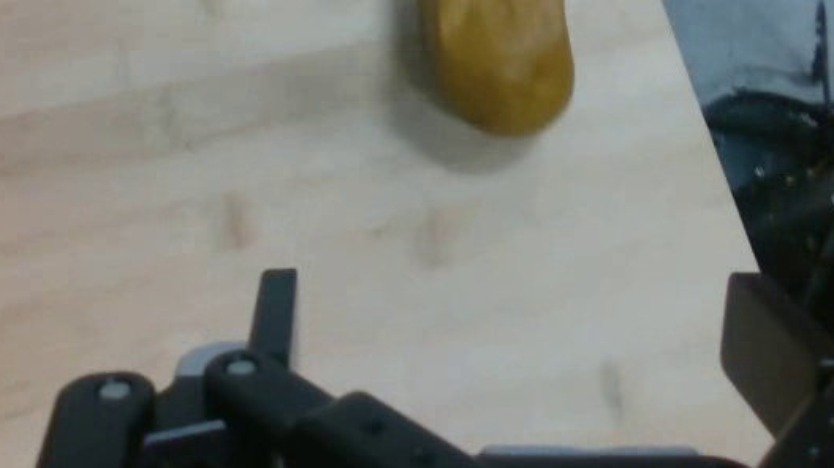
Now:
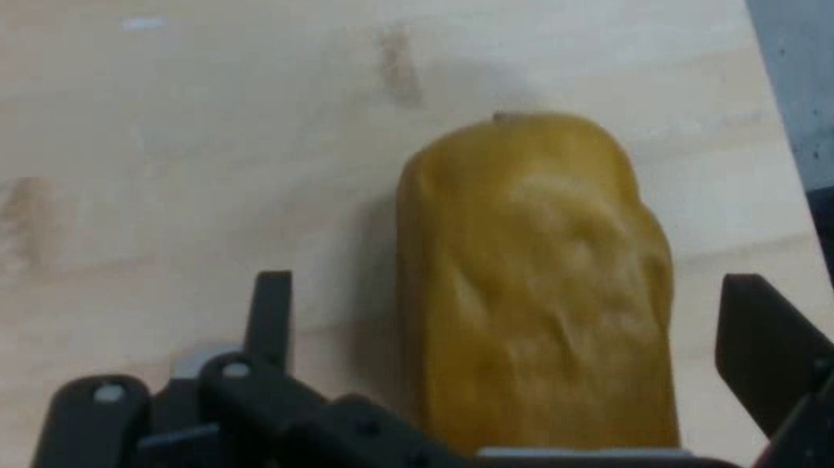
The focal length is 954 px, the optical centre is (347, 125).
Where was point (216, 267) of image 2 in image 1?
[314, 11]
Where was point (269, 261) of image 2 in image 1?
[345, 7]
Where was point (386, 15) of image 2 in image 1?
out of view
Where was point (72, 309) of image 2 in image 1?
[235, 34]
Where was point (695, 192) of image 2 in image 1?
out of view
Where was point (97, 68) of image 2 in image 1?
out of view
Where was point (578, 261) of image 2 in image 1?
out of view
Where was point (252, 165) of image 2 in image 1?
out of view
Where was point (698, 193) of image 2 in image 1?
out of view
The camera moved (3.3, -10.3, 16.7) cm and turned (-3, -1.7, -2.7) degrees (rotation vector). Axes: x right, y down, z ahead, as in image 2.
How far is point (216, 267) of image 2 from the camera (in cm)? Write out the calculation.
Same point in image 1: (314, 11)
Lens distortion: small
With the camera's turn undone = (314, 11) rotated by (3, 1.7, 2.7) degrees = (349, -41)
Shift in y = -41 - 267 = -308 px
Pixels from centre = -41 - 125 = -166 px
Depth = (focal length * move down - pixels from centre * move ahead) / shift = (954 * (-10.3) - (-166) * 16.7) / (-308) = (-9826.2 - (-2772.2)) / (-308) = -7054 / (-308) = 22.9 cm
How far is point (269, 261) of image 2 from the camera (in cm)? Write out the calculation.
Same point in image 1: (345, 7)
Lens distortion: small
With the camera's turn undone = (345, 7) rotated by (3, 1.7, 2.7) degrees = (380, -43)
Shift in y = -43 - 261 = -304 px
Pixels from centre = -43 - 125 = -168 px
Depth = (focal length * move down - pixels from centre * move ahead) / shift = (954 * (-10.3) - (-168) * 16.7) / (-304) = (-9826.2 - (-2805.6)) / (-304) = -7020.6 / (-304) = 23.1 cm
